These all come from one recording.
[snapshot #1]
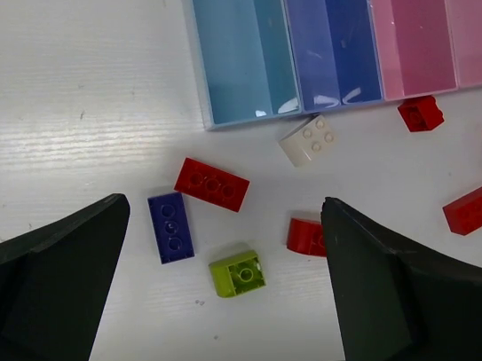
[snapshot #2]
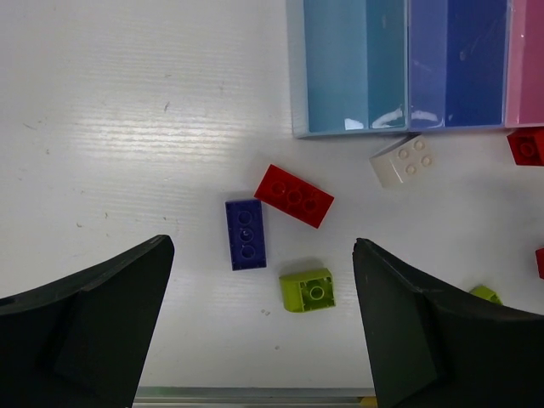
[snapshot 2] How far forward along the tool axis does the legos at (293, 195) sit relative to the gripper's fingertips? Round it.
11 centimetres.
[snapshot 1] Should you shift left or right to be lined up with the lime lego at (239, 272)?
Right.
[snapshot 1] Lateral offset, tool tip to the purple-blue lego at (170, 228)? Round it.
Left 5 centimetres.
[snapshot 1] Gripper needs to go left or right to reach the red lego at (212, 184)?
Left.
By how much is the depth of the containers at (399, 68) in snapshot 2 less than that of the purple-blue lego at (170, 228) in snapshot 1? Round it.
9 centimetres.
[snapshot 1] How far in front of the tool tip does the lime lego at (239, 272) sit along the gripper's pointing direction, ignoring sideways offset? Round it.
5 centimetres.
